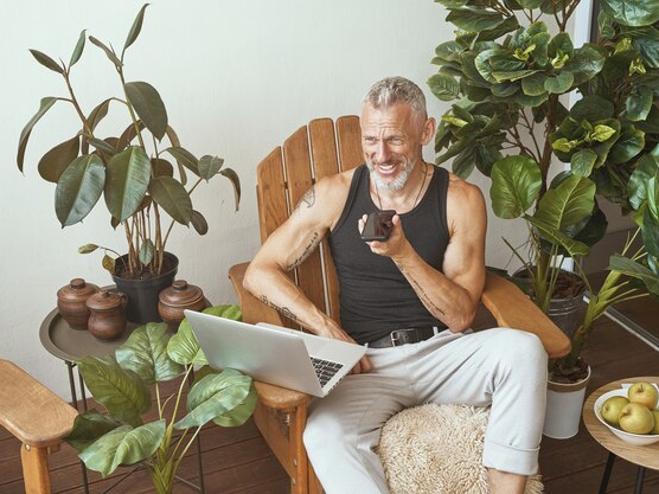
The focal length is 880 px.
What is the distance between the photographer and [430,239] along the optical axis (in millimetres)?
2605

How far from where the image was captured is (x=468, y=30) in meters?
2.87

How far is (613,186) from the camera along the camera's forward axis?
2.88 metres

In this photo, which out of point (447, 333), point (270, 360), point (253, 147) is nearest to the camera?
point (270, 360)

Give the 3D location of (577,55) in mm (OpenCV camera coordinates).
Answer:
(764, -591, 2726)

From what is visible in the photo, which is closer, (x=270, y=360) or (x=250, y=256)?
(x=270, y=360)

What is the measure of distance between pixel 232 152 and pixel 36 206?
0.68m

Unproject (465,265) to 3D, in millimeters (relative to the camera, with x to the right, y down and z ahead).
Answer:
(401, 56, 2610)

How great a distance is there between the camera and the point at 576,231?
2.91 m

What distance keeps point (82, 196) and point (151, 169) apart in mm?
194

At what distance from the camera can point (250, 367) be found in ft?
7.10

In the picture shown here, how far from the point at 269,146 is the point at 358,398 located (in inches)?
42.9

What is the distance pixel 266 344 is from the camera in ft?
6.73

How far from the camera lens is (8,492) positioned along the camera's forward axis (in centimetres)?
270

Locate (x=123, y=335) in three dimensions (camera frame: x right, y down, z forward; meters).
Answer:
(-0.61, 0.26, 2.60)

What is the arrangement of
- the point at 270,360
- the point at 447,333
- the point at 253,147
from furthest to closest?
the point at 253,147
the point at 447,333
the point at 270,360

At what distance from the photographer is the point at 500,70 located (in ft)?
8.96

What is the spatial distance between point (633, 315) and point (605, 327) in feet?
0.43

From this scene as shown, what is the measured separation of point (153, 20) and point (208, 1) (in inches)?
7.5

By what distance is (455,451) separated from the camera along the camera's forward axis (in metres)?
2.22

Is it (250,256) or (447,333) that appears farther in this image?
(250,256)

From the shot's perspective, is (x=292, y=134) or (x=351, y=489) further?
(x=292, y=134)

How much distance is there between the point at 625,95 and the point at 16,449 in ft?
7.64
